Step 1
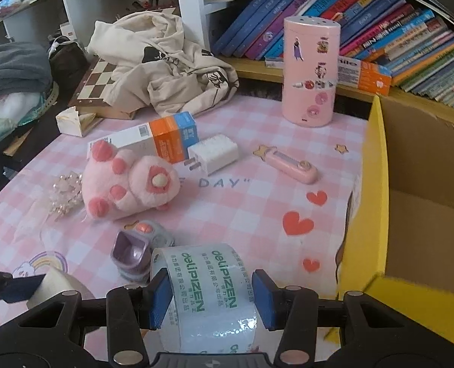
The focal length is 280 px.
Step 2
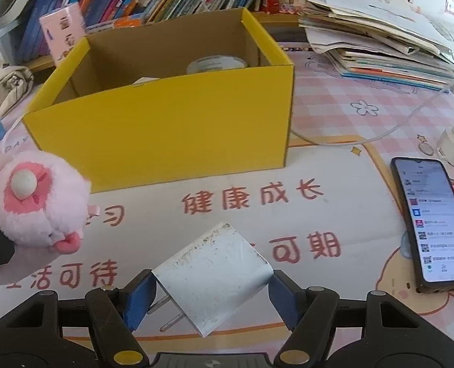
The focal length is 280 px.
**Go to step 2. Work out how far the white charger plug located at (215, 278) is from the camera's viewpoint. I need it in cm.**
13.0

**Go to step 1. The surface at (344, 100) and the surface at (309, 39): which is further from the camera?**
surface at (344, 100)

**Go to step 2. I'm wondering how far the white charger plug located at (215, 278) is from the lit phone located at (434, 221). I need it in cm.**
23.6

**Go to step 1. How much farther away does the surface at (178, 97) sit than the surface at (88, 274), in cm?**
20.4

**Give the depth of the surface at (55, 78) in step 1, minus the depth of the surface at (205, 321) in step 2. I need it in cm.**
38.3

